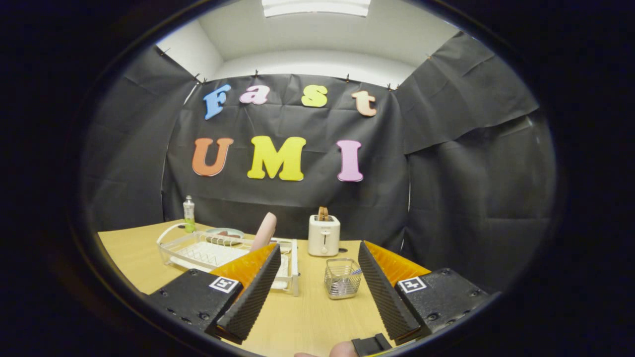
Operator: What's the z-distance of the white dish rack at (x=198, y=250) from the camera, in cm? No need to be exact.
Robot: 38
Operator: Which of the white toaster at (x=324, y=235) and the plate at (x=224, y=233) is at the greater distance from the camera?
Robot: plate
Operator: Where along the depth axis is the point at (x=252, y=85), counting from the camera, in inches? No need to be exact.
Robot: 37
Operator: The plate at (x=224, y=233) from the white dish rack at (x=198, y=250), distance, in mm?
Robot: 272
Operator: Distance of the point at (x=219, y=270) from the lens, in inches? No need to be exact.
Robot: 3
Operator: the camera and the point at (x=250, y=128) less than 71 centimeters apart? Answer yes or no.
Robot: no
